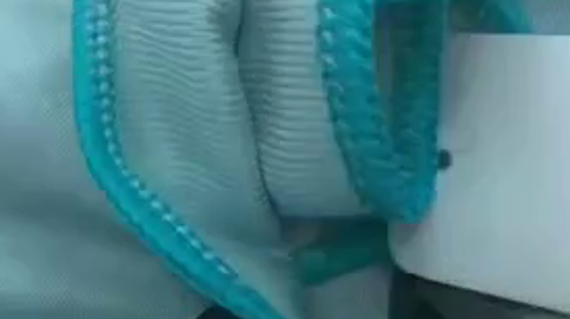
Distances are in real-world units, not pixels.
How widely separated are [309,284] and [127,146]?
0.035 metres

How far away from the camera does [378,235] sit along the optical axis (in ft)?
0.330

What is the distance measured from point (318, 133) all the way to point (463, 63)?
27 millimetres

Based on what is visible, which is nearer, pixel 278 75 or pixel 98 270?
pixel 278 75

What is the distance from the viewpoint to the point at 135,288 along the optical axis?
0.105 metres

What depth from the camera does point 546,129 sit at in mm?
90

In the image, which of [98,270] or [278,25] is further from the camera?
[98,270]

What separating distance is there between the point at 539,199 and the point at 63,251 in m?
0.072

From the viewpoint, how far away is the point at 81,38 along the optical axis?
0.087 metres

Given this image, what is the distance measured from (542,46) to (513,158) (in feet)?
0.051

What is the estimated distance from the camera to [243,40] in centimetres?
8.4

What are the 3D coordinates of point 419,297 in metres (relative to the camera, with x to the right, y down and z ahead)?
(0.018, 0.018, 0.090)

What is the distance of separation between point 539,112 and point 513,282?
0.076 feet

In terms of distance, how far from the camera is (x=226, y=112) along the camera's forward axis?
3.29 inches

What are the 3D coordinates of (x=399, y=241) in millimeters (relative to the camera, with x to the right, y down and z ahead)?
(16, 12, 97)

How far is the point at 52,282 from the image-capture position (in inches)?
4.21

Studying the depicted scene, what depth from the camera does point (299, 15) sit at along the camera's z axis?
79mm

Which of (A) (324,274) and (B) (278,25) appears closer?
(B) (278,25)

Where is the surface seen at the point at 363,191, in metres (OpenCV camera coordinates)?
(0.010, 0.004, 0.085)

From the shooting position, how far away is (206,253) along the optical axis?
8.5 centimetres
